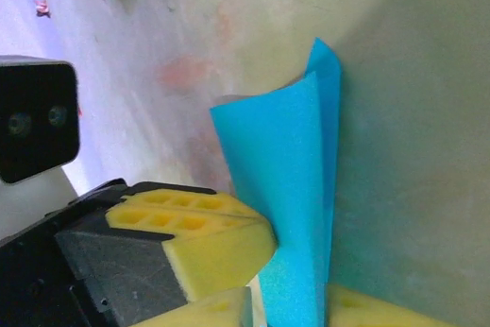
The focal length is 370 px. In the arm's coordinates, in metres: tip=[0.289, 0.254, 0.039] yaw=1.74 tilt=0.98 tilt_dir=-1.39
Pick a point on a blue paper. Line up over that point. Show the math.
Blue paper: at (278, 136)
Spot straight below the gripper: (360, 261)
Offset right in the image ≈ -0.030 m
Offset up in the image ≈ 0.031 m
Image right, in the arm's axes = (cos(yaw), sin(yaw)) = (cos(1.74), sin(1.74)) = (-0.168, 0.986)
Image up, in the arm's axes = (-sin(yaw), cos(yaw)) = (-0.986, -0.168)
Move = offset right · image right + offset up · image up = -0.030 · (-0.168, 0.986) + 0.031 · (-0.986, -0.168) = (-0.026, -0.035) m
Goal = tip + move = (0.289, 0.254) + (-0.026, -0.035) = (0.263, 0.219) m
Distance to move = √((-0.026)² + (-0.035)²) = 0.044 m
Lined up before moving (within 0.02 m)? 0.044 ≥ 0.02, so no
